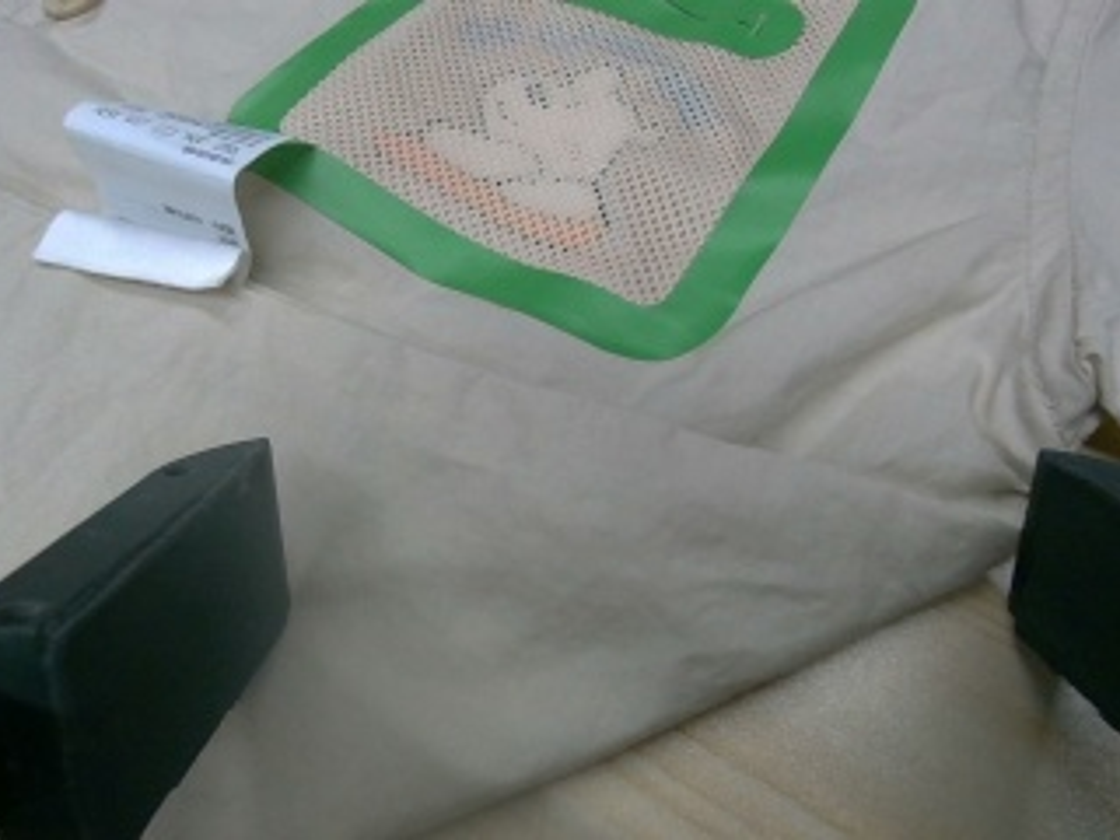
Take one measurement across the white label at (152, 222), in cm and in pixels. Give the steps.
True size ≈ 2.4 cm
Opposite edges: (141, 280), (173, 118)
Size in the image = √((173 - 141)² + (280 - 118)²) = 165 px
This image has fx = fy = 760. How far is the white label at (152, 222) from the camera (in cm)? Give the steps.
Distance from the camera = focal length × true size / size in the image = 760 × 2.4 / 165 = 11.1 cm
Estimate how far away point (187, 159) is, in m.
0.105
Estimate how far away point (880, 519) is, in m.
0.091
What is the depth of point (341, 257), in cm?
12.0
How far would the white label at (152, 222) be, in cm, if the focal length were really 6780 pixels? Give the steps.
Distance from the camera = focal length × true size / size in the image = 6780 × 2.4 / 165 = 98.6 cm
